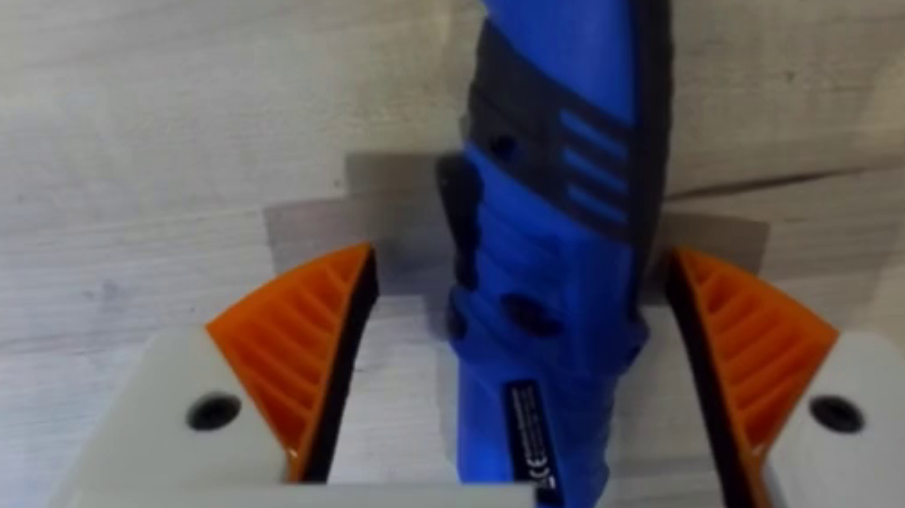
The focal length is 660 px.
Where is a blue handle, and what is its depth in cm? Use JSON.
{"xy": [554, 226], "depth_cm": 17.3}
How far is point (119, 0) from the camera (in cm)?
16.6
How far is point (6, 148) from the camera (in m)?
0.189
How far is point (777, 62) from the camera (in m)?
0.169
